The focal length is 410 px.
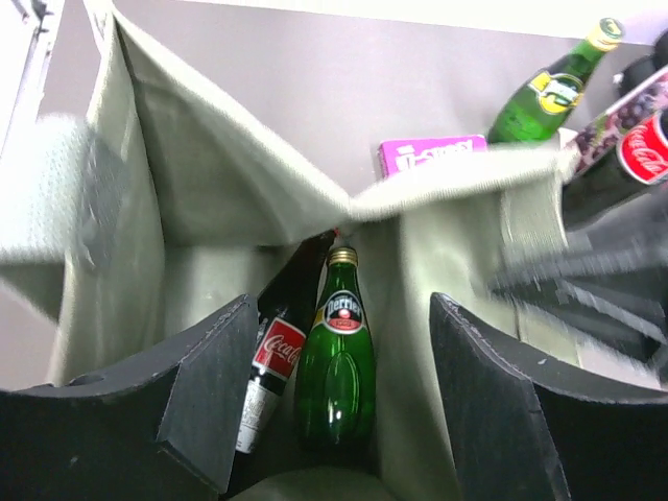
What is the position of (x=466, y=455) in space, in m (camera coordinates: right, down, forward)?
(0.033, 0.053, 0.104)

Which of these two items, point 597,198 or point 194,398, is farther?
point 597,198

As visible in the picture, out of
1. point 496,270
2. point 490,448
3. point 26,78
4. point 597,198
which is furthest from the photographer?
point 26,78

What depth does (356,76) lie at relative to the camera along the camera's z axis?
1.789ft

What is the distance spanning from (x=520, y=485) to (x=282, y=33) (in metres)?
0.596

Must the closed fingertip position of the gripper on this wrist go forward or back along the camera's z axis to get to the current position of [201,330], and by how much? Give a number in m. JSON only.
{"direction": "back", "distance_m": 0.042}

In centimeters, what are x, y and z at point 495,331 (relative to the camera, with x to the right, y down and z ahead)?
(4.0, 2.1, 10.5)

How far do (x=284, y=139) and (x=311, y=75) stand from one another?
107 millimetres

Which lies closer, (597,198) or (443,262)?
(443,262)

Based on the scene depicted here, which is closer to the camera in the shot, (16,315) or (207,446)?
(207,446)

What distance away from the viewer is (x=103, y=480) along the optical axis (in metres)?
0.061

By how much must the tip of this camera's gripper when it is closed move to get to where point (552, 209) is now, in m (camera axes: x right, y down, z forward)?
(0.097, -0.039, 0.038)

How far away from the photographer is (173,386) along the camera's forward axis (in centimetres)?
7.8

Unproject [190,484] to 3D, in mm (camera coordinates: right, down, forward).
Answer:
(-32, 51, 87)

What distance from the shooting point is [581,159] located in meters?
0.520

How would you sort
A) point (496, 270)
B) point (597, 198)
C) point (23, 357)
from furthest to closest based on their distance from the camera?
point (597, 198) > point (23, 357) > point (496, 270)

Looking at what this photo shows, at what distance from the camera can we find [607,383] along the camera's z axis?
2.79 inches

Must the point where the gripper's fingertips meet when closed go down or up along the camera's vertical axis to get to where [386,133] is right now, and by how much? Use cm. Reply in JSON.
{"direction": "up", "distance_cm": 17.0}

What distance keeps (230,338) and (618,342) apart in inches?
6.98

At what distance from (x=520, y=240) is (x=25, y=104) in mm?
580

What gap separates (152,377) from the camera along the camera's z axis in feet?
0.247

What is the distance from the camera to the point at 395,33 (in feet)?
1.915

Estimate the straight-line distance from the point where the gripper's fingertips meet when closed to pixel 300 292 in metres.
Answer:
0.235

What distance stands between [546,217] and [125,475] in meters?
0.189

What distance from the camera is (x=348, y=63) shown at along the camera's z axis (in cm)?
55.2

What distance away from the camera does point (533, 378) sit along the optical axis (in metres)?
0.074

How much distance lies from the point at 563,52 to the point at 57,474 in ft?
2.517
